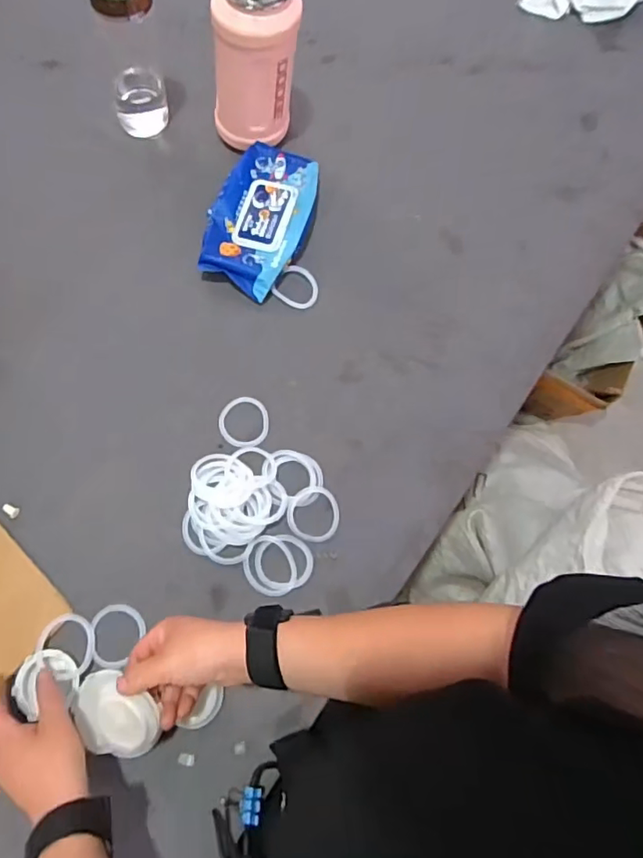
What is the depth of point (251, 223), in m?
0.674
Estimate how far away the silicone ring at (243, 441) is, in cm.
62.4
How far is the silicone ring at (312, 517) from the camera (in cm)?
58.6
